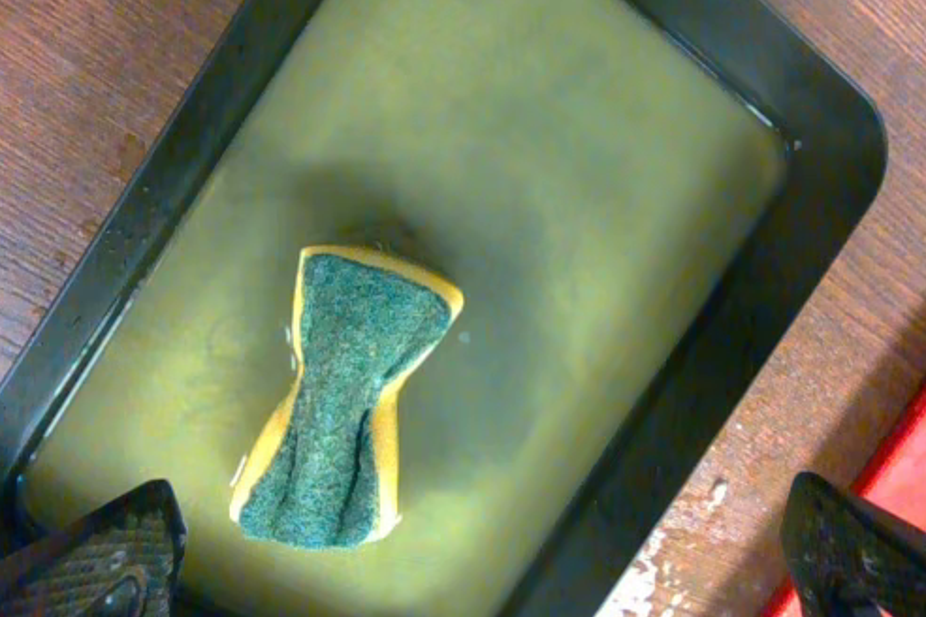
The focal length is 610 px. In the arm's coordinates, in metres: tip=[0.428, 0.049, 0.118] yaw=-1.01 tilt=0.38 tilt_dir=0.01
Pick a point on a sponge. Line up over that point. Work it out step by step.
Sponge: at (375, 305)
Where the gripper would land: (419, 362)
Offset right in the image ~ -0.013 m
Offset up in the image ~ 0.019 m
Image right, in the arm's axes = (cos(yaw), sin(yaw)) = (cos(-1.01), sin(-1.01)) = (0.532, -0.847)
Image up, in the arm's axes = (-sin(yaw), cos(yaw)) = (0.847, 0.532)
Move = offset right * image right + offset up * image up = -0.013 * (0.532, -0.847) + 0.019 * (0.847, 0.532) = (0.009, 0.021) m
Goal = tip + move = (0.428, 0.049) + (0.009, 0.021) = (0.437, 0.070) m
Length of the move = sqrt(0.009**2 + 0.021**2) = 0.023 m
Lined up before moving (within 0.02 m)? 0.023 >= 0.02, so no
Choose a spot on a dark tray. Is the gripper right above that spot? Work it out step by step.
Dark tray: at (725, 29)
Where the gripper would land: (419, 362)
Offset right in the image ~ 0.104 m
Offset up in the image ~ 0.108 m
Image right, in the arm's axes = (cos(yaw), sin(yaw)) = (cos(-1.01), sin(-1.01)) = (0.532, -0.847)
Image up, in the arm's axes = (-sin(yaw), cos(yaw)) = (0.847, 0.532)
Move = offset right * image right + offset up * image up = 0.104 * (0.532, -0.847) + 0.108 * (0.847, 0.532) = (0.147, -0.031) m
Goal = tip + move = (0.428, 0.049) + (0.147, -0.031) = (0.575, 0.018) m
Length of the move = sqrt(0.147**2 + (-0.031)**2) = 0.150 m
Lined up (within 0.02 m)? 0.150 >= 0.02, so no
